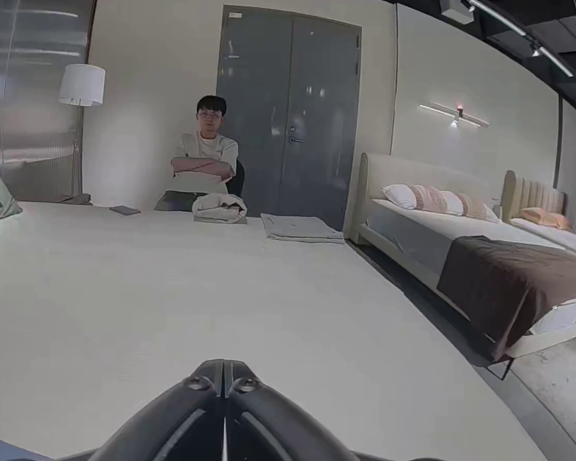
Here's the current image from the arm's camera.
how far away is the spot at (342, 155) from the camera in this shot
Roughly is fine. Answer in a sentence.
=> The spot at (342, 155) lies at roughly 3.0 m from the camera.
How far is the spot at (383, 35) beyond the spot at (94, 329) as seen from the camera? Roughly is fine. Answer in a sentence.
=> With the spot at (94, 329) set to zero depth, the spot at (383, 35) sits at 2.3 m.
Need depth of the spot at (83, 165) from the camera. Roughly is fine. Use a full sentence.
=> The camera's distance to the spot at (83, 165) comes out to 2.4 m.
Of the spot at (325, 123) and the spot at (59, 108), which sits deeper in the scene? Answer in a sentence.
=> Of the spot at (325, 123) and the spot at (59, 108), the more remote from the camera is the spot at (325, 123).
